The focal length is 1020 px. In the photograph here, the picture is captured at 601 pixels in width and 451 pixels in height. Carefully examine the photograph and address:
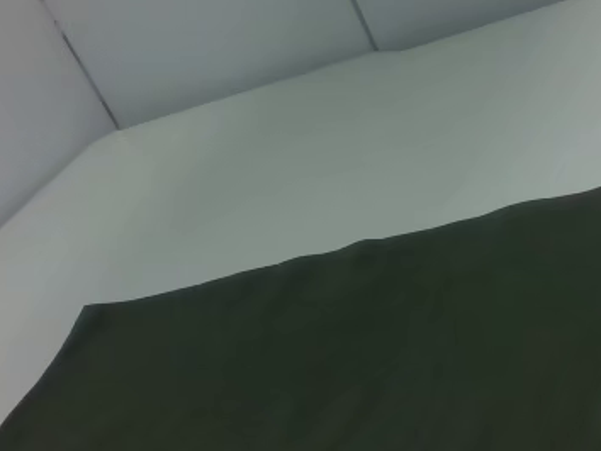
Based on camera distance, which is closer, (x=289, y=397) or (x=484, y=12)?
(x=289, y=397)

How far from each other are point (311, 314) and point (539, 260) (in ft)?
0.47

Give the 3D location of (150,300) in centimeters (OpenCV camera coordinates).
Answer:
(-11.1, 5.6, 75.9)

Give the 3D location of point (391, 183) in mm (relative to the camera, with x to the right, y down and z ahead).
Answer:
(66, -30, 744)

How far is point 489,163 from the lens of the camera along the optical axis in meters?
0.70

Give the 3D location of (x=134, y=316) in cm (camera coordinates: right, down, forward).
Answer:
(-12.0, 6.6, 74.7)

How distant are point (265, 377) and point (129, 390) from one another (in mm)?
109

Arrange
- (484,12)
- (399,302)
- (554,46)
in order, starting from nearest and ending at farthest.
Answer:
(399,302) < (554,46) < (484,12)

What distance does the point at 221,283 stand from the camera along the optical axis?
0.72 m

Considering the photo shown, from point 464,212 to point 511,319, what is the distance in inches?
5.47

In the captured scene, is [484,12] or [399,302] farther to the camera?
[484,12]

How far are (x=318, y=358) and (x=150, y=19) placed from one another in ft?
2.19

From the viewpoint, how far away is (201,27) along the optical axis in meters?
1.12

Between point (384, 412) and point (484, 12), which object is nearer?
point (384, 412)

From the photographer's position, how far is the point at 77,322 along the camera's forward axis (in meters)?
0.79

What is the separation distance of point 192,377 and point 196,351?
1.14 inches

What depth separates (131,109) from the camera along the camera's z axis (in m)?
1.25

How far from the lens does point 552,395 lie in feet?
1.50

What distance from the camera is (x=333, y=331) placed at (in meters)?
0.60

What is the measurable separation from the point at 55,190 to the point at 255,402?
636mm

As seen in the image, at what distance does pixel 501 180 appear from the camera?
2.181ft

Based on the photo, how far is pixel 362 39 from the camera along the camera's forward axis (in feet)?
3.42

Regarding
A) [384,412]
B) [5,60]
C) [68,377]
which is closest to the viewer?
[384,412]
